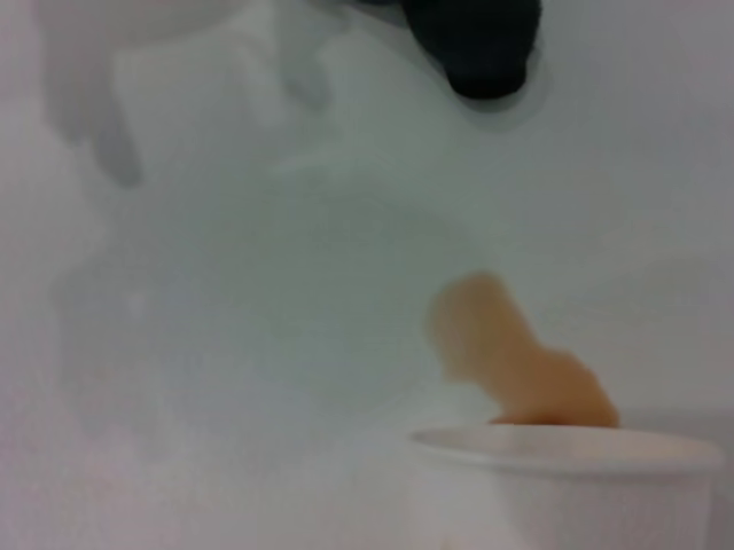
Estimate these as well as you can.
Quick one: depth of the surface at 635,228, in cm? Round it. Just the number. 23
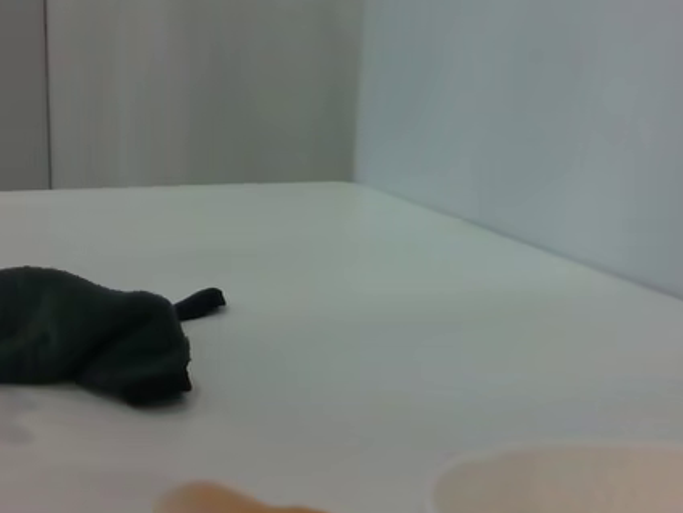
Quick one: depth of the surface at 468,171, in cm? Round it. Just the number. 73
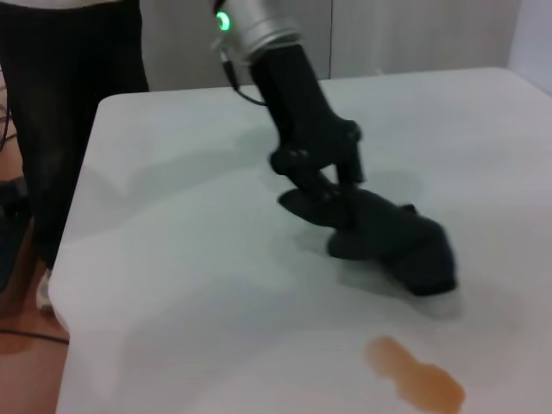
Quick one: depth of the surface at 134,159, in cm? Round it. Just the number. 56
